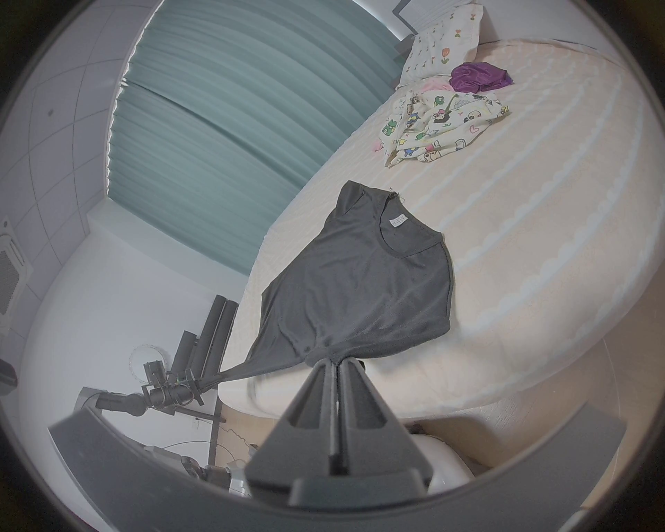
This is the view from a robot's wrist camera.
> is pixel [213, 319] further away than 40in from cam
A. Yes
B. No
A.
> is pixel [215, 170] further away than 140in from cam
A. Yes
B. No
B.
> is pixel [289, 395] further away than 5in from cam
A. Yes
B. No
A.
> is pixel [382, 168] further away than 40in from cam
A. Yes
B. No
B.
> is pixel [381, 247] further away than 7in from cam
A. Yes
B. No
A.
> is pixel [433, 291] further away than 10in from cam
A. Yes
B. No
B.
